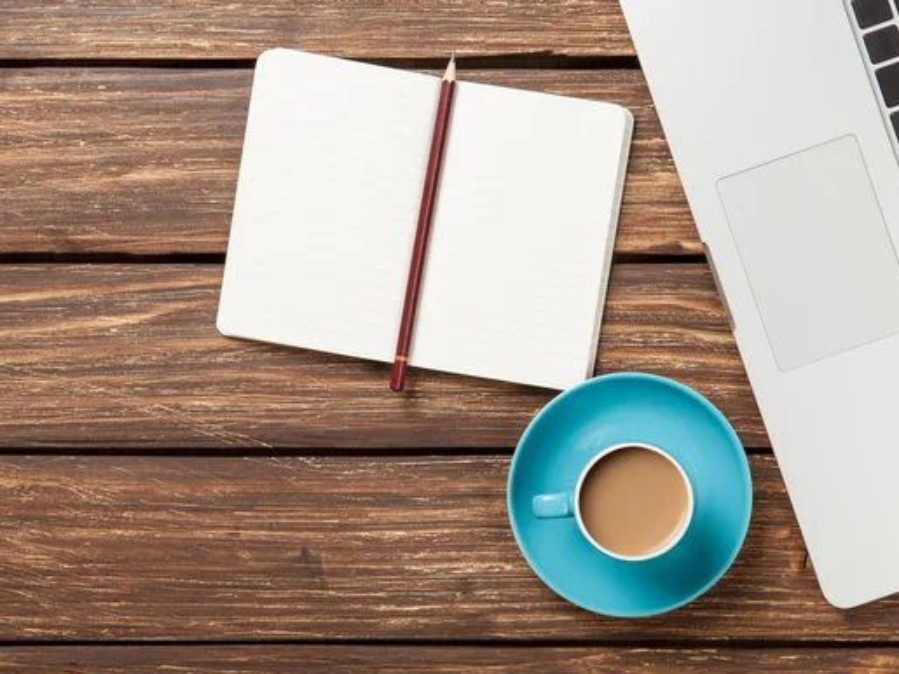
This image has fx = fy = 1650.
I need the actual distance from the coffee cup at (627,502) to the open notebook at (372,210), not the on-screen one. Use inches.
roughly 8 in
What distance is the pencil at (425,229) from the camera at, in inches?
The pencil at (425,229) sits about 34 in away.
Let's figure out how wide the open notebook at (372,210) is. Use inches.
Just about 8 in.
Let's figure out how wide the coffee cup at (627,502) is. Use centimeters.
roughly 6 cm
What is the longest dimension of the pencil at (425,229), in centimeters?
Around 18 cm, longest side.
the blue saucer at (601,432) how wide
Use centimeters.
About 13 cm, judging by the image.
